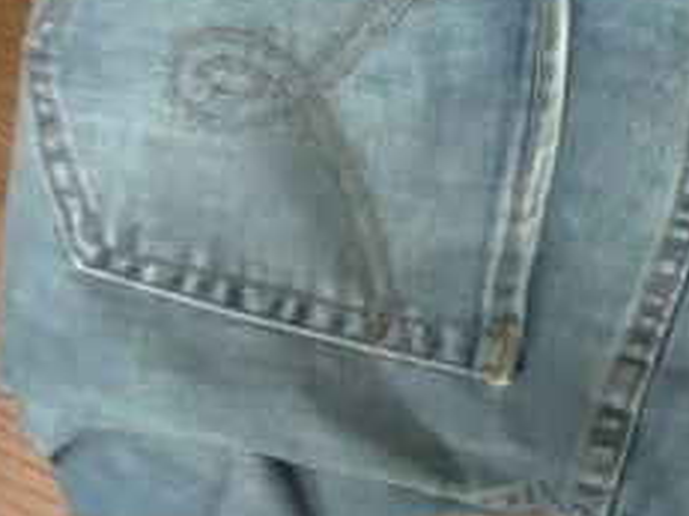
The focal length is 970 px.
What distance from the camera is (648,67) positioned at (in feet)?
0.75

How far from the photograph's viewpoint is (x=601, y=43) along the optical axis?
232mm

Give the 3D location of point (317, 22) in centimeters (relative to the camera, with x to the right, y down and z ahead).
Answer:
(-0.6, -6.0, 24.9)

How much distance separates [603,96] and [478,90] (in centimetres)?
3.1

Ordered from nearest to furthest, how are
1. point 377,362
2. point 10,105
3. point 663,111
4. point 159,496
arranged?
point 663,111 → point 377,362 → point 159,496 → point 10,105

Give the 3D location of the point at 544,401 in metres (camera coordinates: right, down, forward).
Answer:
(0.052, 0.037, 0.244)

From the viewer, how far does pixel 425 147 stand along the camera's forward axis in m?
0.24

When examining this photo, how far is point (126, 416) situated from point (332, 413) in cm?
5.6

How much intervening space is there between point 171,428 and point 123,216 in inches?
2.24

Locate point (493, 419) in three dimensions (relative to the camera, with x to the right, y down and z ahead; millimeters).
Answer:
(39, 42, 248)

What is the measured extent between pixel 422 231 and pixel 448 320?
0.078 ft

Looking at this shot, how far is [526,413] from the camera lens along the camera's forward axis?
0.807ft

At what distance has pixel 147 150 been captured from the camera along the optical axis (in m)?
0.26

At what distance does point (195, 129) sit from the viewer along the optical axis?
0.26 meters

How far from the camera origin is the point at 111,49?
10.31 inches

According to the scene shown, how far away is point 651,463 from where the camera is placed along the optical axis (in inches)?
9.38

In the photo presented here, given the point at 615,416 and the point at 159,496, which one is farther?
the point at 159,496

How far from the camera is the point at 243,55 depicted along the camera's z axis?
254mm

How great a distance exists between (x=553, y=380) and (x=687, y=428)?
3.6 centimetres

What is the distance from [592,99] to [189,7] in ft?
0.34

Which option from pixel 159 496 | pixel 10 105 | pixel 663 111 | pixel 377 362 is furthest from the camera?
pixel 10 105

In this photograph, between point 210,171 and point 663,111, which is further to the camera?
point 210,171

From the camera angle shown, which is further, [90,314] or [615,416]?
[90,314]
